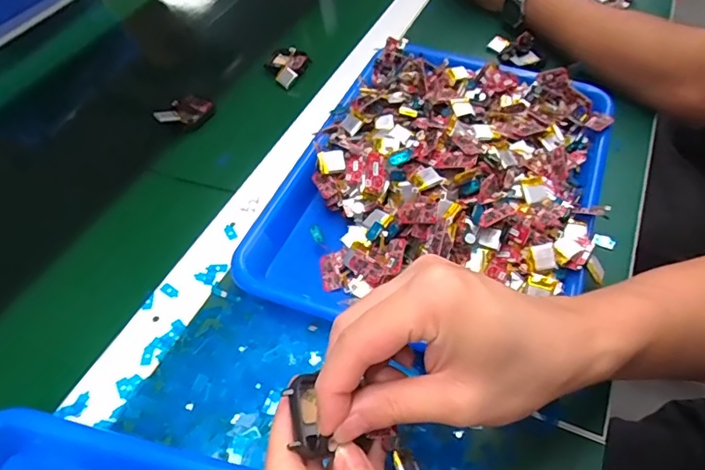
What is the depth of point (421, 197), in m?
0.39
